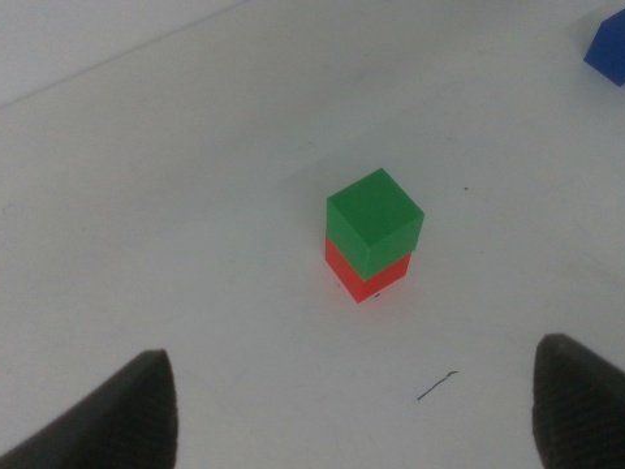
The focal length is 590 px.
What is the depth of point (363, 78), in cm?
61.6
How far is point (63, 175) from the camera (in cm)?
54.8
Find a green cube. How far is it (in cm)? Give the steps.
Pixel: (375, 216)
Endpoints: (347, 188), (401, 257)
Size in the image = sqrt((401 - 347)**2 + (257 - 188)**2) = 88 px
Real size ~ 6.6 cm
Depth = focal length * real size / size in the image = 590 * 6.6 / 88 = 44.2 cm
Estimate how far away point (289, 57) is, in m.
0.631
